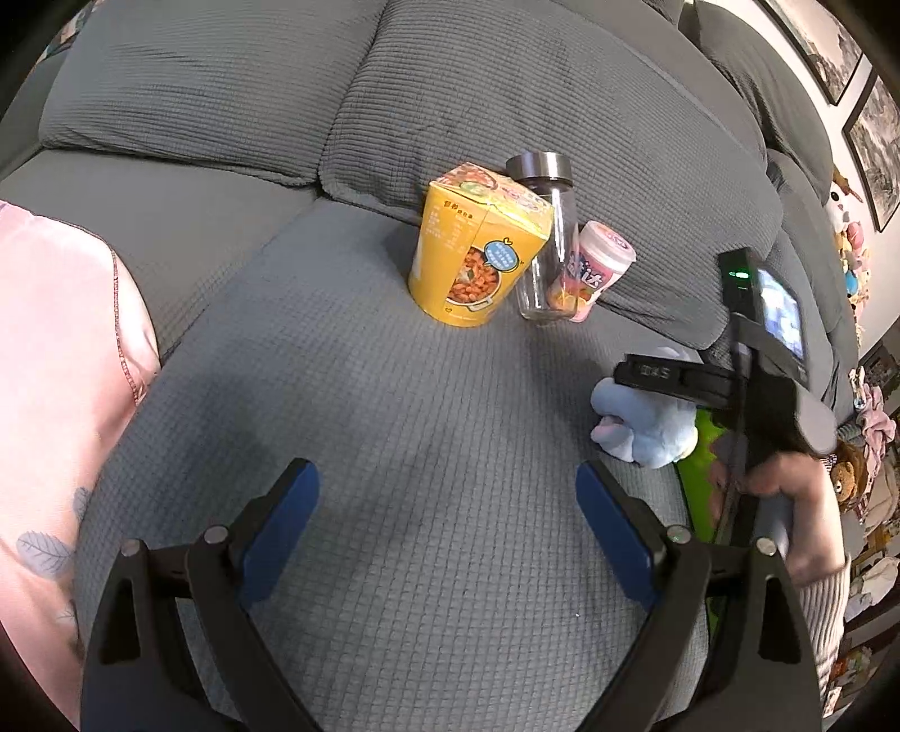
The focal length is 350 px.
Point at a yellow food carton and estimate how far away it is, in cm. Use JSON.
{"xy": [485, 227], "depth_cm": 22.1}
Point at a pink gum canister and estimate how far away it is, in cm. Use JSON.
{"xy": [604, 258], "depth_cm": 31.4}
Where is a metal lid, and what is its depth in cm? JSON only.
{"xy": [554, 166], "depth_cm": 27.8}
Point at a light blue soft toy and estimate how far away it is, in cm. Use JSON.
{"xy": [645, 428], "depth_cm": 22.4}
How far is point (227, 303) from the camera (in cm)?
22.1
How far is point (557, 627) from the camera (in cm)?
16.0
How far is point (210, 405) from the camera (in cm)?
17.2
